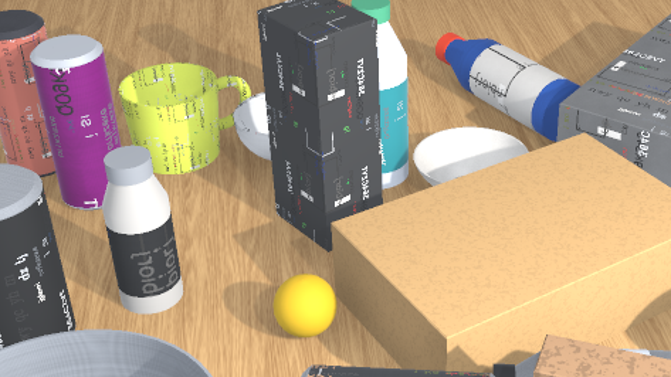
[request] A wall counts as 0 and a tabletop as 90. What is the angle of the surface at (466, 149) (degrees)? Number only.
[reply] 42
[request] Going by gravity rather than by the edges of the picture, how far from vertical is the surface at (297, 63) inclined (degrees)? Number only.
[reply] 0
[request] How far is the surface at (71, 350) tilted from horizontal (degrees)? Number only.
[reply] 90
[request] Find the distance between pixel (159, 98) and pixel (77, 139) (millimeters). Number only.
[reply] 133
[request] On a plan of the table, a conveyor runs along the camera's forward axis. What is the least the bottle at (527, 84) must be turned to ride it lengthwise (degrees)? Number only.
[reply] 31
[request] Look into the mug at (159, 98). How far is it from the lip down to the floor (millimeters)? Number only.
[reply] 62
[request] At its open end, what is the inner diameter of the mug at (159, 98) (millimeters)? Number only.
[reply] 77
